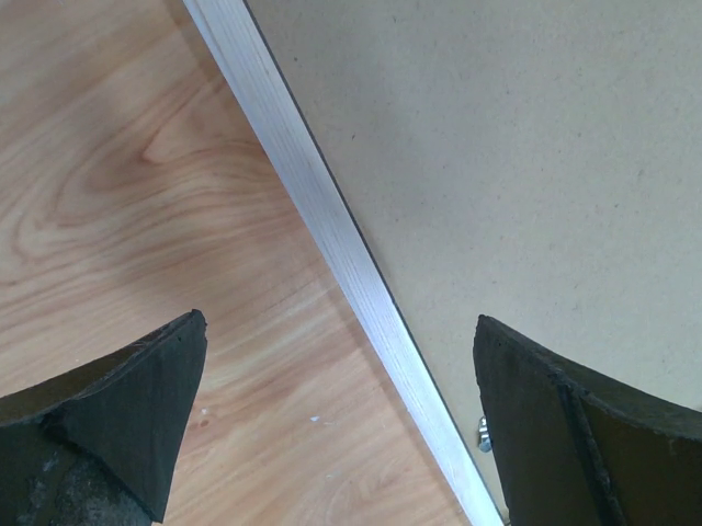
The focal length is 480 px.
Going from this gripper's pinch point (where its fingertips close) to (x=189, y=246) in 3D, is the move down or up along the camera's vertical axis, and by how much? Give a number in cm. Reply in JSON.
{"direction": "up", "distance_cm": 2.5}

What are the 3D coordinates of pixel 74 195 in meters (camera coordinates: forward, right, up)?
(0.162, -0.096, 0.023)

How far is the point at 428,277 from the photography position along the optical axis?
20.1 cm

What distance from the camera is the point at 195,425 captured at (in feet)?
0.695

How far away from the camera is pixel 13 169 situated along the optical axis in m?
0.154

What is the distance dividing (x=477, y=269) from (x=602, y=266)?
0.211 feet

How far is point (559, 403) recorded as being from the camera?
9.1 cm

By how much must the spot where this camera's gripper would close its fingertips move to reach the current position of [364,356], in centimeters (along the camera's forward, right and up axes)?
(6.9, 1.0, -2.4)

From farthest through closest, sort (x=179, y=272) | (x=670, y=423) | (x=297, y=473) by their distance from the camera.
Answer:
1. (x=297, y=473)
2. (x=179, y=272)
3. (x=670, y=423)

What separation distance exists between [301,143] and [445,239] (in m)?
0.072

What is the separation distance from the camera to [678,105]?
19.6 centimetres

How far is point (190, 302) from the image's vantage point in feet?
0.616

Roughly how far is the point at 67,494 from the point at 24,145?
12.7cm

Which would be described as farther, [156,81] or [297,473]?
[297,473]

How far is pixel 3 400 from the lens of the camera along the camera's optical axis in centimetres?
7.7

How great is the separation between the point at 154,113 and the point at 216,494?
0.180 m

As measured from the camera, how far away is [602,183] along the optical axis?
0.662 ft

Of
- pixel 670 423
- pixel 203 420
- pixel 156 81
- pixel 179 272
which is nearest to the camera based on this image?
pixel 670 423

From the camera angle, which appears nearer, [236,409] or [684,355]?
[236,409]

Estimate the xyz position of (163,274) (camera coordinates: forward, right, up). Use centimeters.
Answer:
(18.1, -7.2, -0.4)

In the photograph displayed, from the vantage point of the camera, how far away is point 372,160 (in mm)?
176

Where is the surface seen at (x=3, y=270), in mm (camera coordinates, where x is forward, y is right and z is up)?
(166, -125, -3)

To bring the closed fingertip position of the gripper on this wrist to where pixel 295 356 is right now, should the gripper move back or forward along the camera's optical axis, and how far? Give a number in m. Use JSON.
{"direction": "forward", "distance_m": 0.060}

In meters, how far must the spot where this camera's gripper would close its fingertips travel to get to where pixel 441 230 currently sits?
0.068

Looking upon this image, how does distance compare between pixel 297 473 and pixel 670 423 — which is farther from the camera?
pixel 297 473

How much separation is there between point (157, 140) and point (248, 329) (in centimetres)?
8.3

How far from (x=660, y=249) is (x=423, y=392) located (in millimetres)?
131
